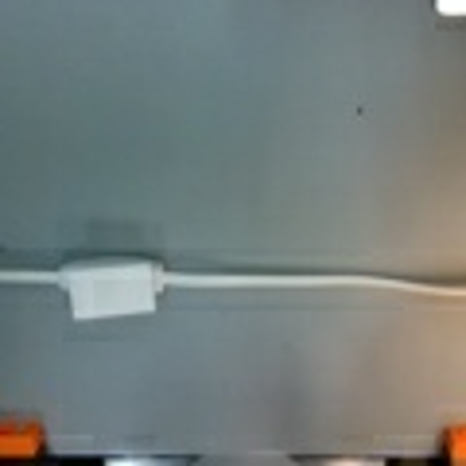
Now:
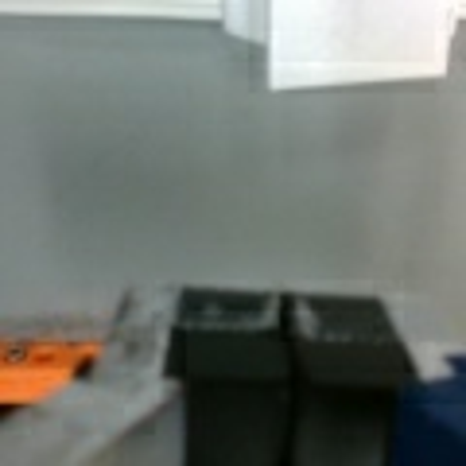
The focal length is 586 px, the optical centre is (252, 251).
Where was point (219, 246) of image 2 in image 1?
[71, 375]
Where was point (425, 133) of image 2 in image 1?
[166, 323]
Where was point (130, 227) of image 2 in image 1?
[24, 366]
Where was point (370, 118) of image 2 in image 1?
[140, 317]
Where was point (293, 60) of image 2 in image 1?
[86, 306]
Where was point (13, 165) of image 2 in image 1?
out of view
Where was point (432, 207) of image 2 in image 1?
[176, 356]
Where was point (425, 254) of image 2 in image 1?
[176, 378]
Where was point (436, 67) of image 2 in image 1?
[148, 310]
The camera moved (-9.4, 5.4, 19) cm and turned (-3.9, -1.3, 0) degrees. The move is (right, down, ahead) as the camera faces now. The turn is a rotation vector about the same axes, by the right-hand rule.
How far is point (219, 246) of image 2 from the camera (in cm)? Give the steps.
Same point in image 1: (71, 375)
Lens distortion: small
With the camera's turn undone = (71, 375) rotated by (3.9, 1.3, 0) degrees = (88, 333)
Parallax in x = 88 - 219 = -131 px
Pixels from centre = 88 - 252 = -164 px
Depth = (focal length × move right - pixels from centre × move ahead) / parallax = (586 × (-9.4) - (-164) × 19) / (-131) = (-5508.4 - (-3116)) / (-131) = -2392.4 / (-131) = 18.3 cm
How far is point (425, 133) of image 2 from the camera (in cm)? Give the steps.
Same point in image 1: (166, 323)
Lens distortion: small
With the camera's turn undone = (166, 323) rotated by (3.9, 1.3, 0) degrees = (180, 283)
Parallax in x = 180 - 425 = -245 px
Pixels from centre = 180 - 252 = -72 px
Depth = (focal length × move right - pixels from centre × move ahead) / parallax = (586 × (-9.4) - (-72) × 19) / (-245) = (-5508.4 - (-1368)) / (-245) = -4140.4 / (-245) = 16.9 cm
